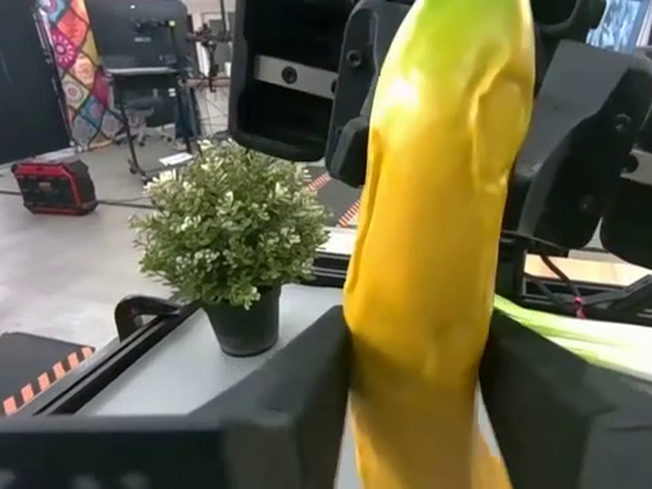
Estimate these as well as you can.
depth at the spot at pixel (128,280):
2.46 metres
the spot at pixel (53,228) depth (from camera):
3.20 metres
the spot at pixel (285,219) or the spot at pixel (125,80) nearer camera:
the spot at pixel (285,219)
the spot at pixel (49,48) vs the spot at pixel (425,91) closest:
the spot at pixel (425,91)
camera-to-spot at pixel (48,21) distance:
4.48 metres
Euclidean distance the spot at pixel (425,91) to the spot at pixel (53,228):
3.63 metres
